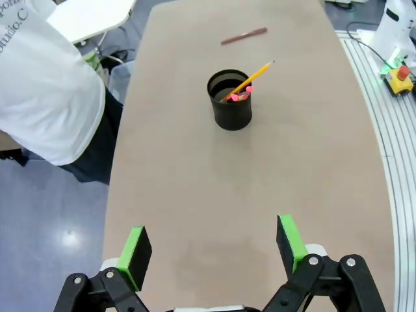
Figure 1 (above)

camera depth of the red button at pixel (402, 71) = 515 millimeters
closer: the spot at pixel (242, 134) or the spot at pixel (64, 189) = The spot at pixel (242, 134)
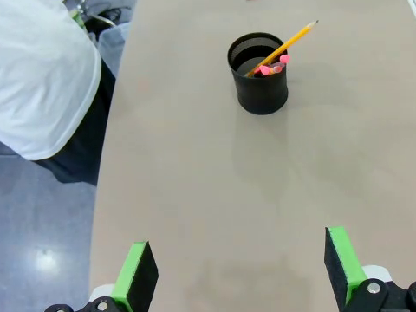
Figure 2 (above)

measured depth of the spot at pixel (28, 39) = 483 millimeters
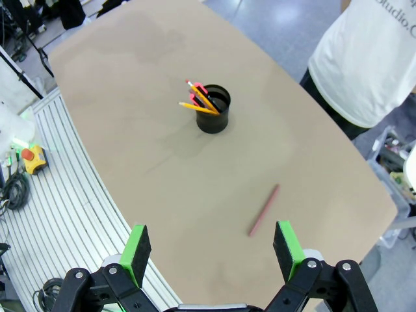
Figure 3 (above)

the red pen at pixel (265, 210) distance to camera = 529 millimeters
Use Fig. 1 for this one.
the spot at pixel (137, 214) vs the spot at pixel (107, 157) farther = The spot at pixel (107, 157)
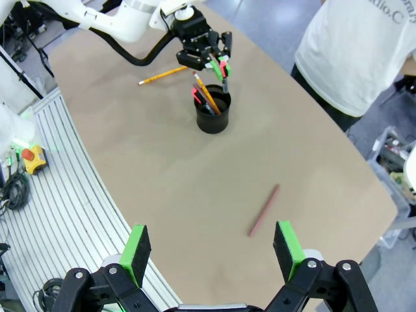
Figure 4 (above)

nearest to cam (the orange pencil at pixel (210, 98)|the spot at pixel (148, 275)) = The orange pencil at pixel (210, 98)
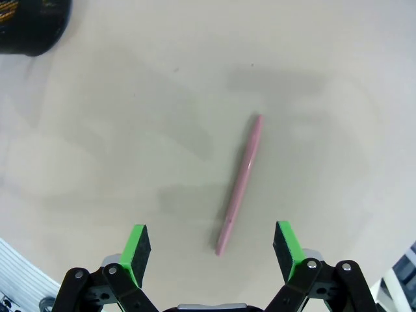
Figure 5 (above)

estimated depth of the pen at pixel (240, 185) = 203 millimeters
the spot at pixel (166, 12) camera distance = 163 millimeters
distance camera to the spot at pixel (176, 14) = 164 millimeters
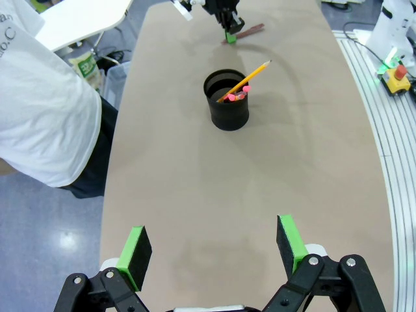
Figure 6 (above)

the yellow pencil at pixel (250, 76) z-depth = 380 millimeters
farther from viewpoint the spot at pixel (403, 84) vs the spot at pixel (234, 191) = The spot at pixel (403, 84)
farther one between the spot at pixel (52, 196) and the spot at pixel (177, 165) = The spot at pixel (52, 196)
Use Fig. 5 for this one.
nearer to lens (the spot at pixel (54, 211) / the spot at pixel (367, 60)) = The spot at pixel (367, 60)
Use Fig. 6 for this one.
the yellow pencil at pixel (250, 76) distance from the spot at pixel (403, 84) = 582 millimeters
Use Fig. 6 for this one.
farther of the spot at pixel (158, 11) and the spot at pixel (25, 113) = The spot at pixel (158, 11)
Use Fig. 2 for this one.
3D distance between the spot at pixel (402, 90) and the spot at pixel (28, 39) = 661 millimeters
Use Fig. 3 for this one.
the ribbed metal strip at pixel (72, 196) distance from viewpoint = 690 millimeters
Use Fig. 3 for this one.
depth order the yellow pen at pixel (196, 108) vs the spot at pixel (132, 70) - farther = The spot at pixel (132, 70)
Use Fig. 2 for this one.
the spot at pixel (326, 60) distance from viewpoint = 495 millimeters
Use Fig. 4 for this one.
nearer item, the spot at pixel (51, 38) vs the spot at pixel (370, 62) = The spot at pixel (370, 62)
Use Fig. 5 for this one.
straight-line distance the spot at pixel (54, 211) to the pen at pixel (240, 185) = 211 millimeters
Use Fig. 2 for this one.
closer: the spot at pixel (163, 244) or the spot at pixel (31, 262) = The spot at pixel (163, 244)
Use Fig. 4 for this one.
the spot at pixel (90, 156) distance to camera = 583 millimeters
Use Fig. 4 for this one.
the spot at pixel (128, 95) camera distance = 635 millimeters
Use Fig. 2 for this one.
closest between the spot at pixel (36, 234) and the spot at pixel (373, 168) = The spot at pixel (373, 168)
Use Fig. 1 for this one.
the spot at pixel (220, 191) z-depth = 454 millimeters
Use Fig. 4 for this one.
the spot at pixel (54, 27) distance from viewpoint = 1987 millimeters
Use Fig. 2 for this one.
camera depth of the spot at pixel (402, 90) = 443 millimeters
